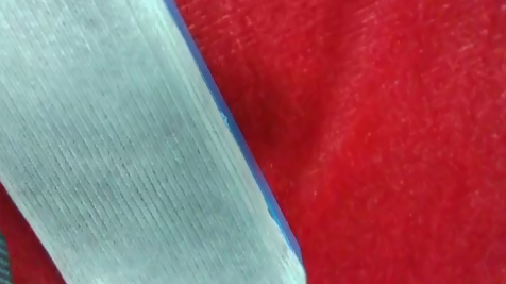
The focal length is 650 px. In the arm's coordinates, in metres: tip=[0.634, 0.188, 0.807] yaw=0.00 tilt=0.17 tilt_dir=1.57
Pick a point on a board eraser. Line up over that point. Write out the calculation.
Board eraser: pixel (56, 47)
Going straight down, the gripper lands at: (272, 182)
Gap right in the image ≈ -0.046 m
Gap up in the image ≈ 0.038 m
Image right, in the arm's axes = (cos(yaw), sin(yaw)) = (cos(0.00), sin(0.00)) = (1.000, 0.000)
Image up, in the arm's axes = (-sin(yaw), cos(yaw)) = (0.000, 1.000)
Move = gap right * image right + gap up * image up = -0.046 * (1.000, 0.000) + 0.038 * (0.000, 1.000) = (-0.046, 0.038) m
Target = tip + move = (0.634, 0.188) + (-0.046, 0.038) = (0.588, 0.226) m
Length of the move = sqrt((-0.046)^2 + 0.038^2) = 0.060 m
Lined up before the move (within 0.02 m)? 0.060 >= 0.02, so no
